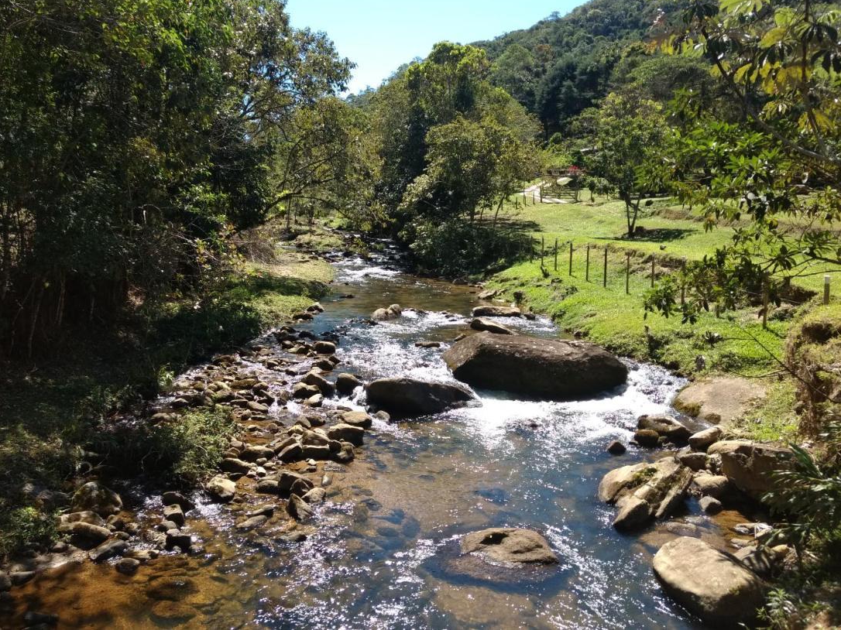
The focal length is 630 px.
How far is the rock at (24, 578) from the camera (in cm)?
778.5
